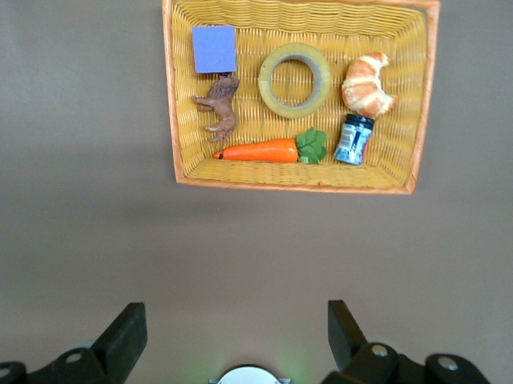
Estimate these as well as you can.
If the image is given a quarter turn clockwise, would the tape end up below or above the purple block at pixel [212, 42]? below
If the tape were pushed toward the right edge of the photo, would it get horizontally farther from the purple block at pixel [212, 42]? yes
